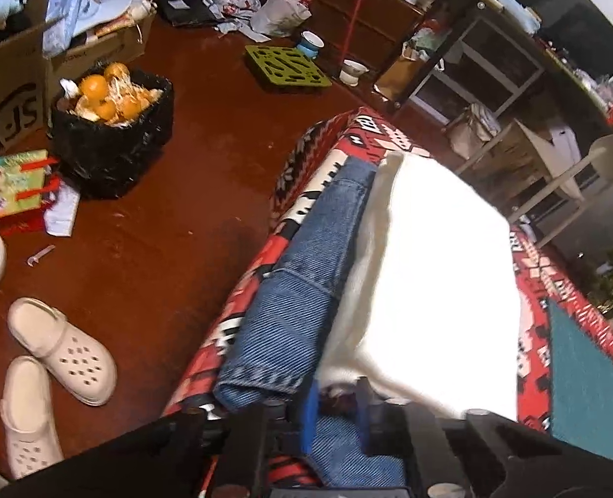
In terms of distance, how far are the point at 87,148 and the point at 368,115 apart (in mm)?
573

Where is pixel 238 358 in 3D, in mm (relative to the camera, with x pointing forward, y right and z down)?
(191, -38, 58)

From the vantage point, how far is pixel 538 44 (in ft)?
4.008

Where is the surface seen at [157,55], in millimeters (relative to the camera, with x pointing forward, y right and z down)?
(1221, -591, -774)

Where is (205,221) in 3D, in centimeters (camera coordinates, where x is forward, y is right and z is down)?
(90.3, -25.5, -7.2)

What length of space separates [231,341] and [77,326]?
598 mm

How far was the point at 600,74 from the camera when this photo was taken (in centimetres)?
141.5

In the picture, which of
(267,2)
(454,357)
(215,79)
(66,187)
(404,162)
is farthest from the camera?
(267,2)

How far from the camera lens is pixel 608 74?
139.1 centimetres

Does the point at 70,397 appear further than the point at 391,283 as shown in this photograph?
Yes

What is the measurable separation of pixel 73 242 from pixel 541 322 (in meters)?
0.904

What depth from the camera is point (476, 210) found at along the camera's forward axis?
297mm

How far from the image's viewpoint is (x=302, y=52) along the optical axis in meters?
1.614

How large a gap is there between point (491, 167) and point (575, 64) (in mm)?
877

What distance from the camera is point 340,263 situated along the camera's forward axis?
10.04 inches

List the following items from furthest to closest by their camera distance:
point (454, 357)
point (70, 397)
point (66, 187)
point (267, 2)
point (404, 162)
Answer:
point (267, 2) → point (66, 187) → point (70, 397) → point (404, 162) → point (454, 357)

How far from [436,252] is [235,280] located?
66.8cm

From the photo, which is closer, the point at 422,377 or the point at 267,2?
the point at 422,377

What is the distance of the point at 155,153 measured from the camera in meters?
0.859

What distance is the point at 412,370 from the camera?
0.561 ft

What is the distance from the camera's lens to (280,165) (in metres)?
1.131

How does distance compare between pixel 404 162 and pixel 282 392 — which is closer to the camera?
pixel 282 392

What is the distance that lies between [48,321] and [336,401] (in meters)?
0.627
